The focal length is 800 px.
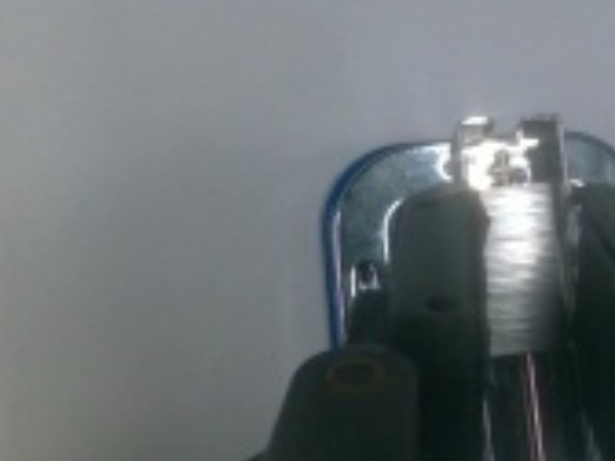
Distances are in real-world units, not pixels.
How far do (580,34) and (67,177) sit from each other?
9.9 cm

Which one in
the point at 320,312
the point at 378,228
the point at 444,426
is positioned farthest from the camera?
the point at 320,312

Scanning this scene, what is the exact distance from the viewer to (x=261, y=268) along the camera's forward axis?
146 mm

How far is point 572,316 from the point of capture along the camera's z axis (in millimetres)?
88

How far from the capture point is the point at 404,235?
88mm

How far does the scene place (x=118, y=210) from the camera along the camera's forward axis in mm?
151

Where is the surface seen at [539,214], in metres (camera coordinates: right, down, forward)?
(0.027, -0.002, 0.090)

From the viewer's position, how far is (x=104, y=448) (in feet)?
0.472

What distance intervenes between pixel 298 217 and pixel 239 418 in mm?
36

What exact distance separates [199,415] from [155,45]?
6.9cm

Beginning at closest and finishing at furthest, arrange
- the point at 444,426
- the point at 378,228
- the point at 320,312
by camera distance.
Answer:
the point at 444,426 < the point at 378,228 < the point at 320,312

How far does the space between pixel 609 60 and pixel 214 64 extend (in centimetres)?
7.5

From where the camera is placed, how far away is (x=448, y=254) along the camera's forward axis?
0.082 m

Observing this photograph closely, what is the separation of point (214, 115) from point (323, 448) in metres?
0.100

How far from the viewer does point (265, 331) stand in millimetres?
144

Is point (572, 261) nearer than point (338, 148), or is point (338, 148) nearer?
point (572, 261)

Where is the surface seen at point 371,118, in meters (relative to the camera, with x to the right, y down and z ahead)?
(0.012, -0.021, 0.148)

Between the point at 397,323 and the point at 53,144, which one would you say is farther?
the point at 53,144

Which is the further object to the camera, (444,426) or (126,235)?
(126,235)

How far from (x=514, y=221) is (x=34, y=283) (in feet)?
0.307

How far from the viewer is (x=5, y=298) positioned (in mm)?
151

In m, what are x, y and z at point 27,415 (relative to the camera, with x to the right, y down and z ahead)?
(-0.046, 0.031, 0.147)

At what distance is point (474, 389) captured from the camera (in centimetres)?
7.2
